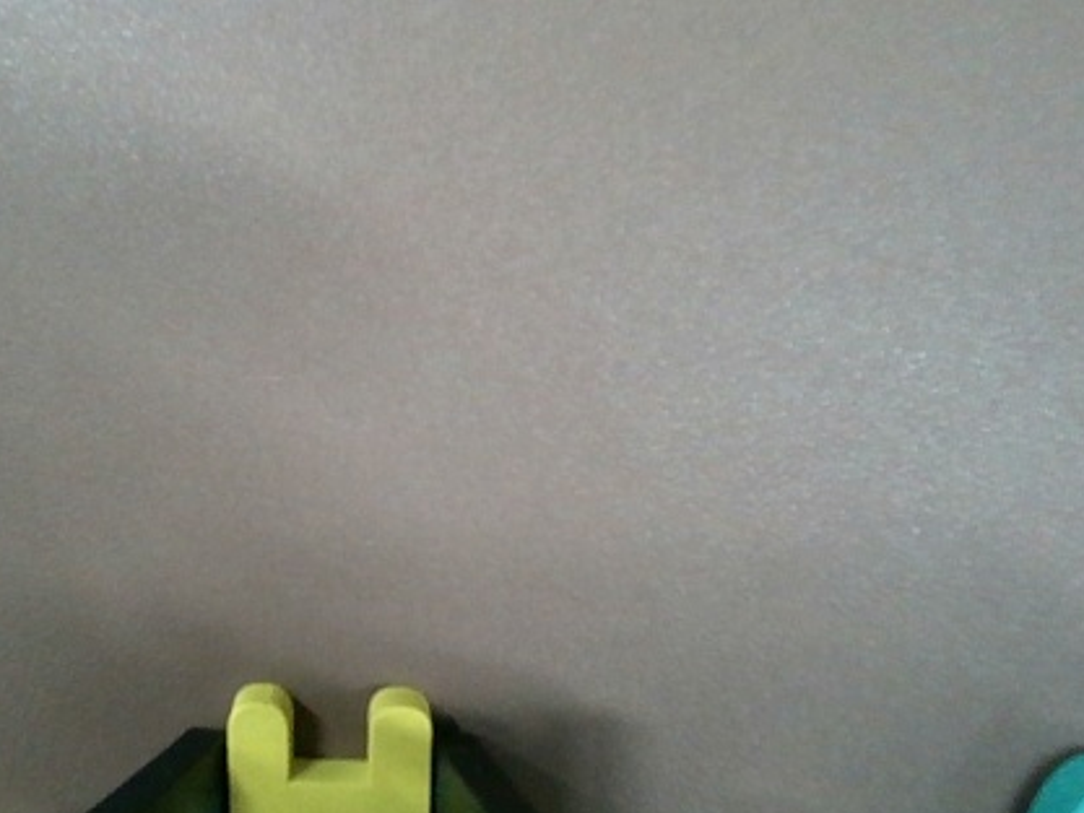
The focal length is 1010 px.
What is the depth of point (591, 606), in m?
0.147
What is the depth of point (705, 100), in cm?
13.9
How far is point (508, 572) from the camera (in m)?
0.147
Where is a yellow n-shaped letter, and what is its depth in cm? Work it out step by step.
Position in the image: (378, 801)
Opposite edges: (230, 794), (430, 802)
Apparent size = √((430 − 230)² + (802 − 794)²) = 200 px
True size ≈ 2.8 cm
Depth = focal length × true size / apparent size = 1010 × 2.8 / 200 = 14.1 cm
